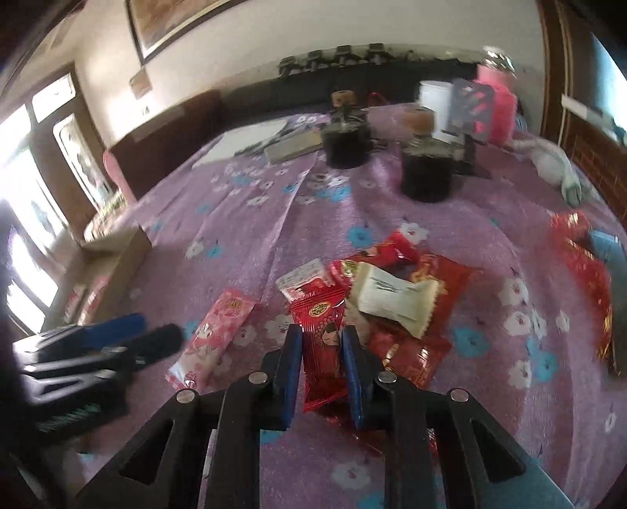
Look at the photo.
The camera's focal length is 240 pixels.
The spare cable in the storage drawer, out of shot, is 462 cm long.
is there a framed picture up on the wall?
yes, at the top left
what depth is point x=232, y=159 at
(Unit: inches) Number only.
16.7
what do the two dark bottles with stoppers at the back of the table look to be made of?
They look like they're made of glass.
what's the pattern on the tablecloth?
white and blue flowers on purple
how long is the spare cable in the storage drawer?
The spare cable is 462 cm long.
